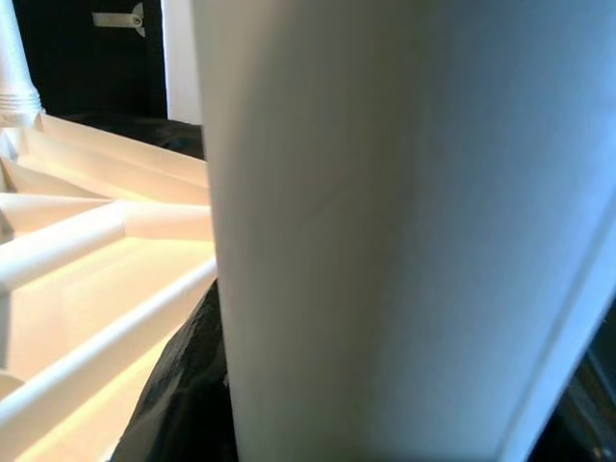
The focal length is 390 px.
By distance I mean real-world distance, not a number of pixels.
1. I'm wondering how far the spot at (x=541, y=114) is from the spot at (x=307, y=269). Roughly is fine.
33mm.
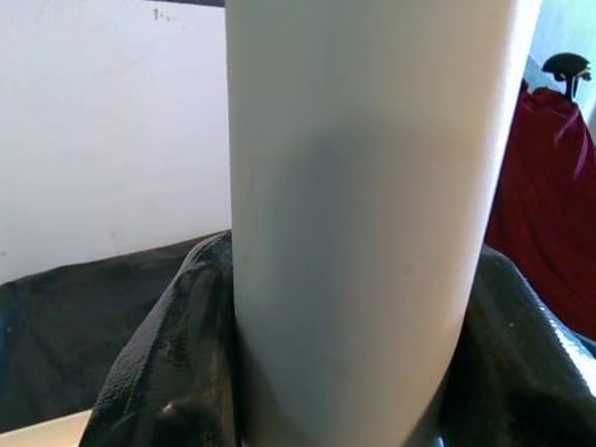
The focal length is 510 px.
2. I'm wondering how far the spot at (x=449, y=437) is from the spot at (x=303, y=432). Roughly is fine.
21mm.
